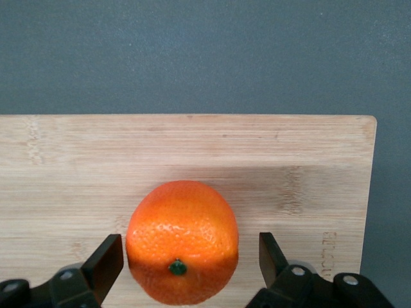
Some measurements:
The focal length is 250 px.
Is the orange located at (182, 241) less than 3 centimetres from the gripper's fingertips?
No.
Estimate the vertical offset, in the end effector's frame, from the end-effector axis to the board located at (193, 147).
6.7 centimetres up.
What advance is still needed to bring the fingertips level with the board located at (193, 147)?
1.6 centimetres.
